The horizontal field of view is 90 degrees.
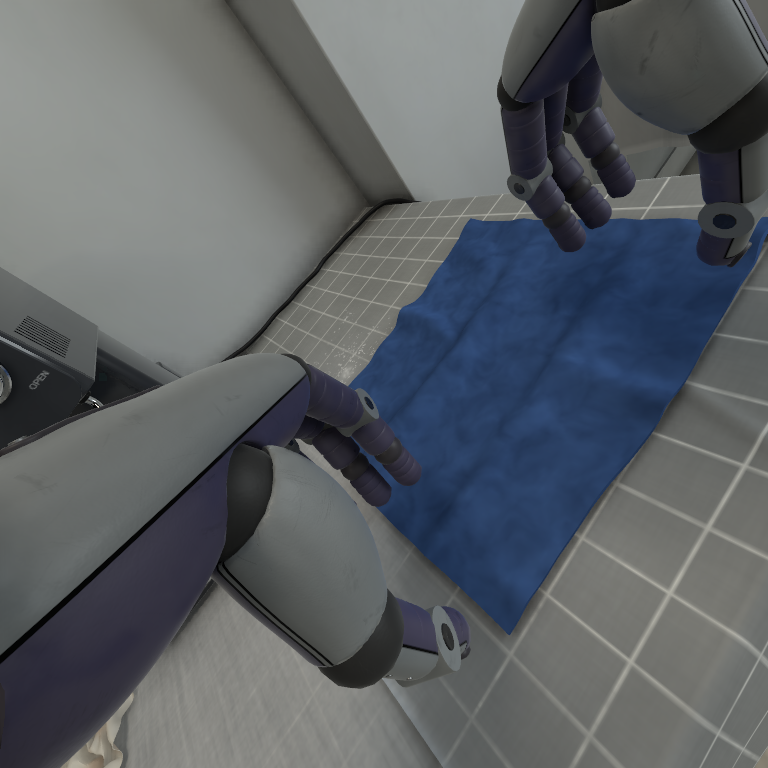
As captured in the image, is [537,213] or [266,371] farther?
[537,213]

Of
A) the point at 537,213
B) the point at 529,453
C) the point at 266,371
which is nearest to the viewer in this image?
the point at 266,371

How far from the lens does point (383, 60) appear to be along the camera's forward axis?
1.592 ft

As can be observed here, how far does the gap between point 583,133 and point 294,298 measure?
480 millimetres

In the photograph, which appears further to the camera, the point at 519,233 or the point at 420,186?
the point at 420,186

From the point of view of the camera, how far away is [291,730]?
0.787 feet

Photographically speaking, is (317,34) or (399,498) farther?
(317,34)

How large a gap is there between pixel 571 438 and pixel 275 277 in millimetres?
518

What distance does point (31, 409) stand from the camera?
25.7 centimetres

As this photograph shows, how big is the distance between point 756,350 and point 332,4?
0.540 metres

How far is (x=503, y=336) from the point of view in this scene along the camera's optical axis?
12.28 inches

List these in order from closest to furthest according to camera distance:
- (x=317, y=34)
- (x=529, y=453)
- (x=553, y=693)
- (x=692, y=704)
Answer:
(x=692, y=704)
(x=553, y=693)
(x=529, y=453)
(x=317, y=34)

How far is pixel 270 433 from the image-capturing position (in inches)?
3.73

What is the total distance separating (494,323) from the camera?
0.319 metres

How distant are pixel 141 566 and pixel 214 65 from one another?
640 mm

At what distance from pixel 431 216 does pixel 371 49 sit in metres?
0.212

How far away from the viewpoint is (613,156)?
215 mm

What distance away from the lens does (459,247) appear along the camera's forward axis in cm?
41.6

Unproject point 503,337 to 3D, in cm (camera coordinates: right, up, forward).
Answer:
(9.8, 3.8, 31.1)

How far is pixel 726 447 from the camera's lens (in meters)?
0.192

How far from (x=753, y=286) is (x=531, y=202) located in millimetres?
143

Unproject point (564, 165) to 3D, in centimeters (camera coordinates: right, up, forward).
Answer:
(10.3, 12.5, 21.7)

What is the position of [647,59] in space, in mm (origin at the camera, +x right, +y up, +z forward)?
(78, 96, 112)
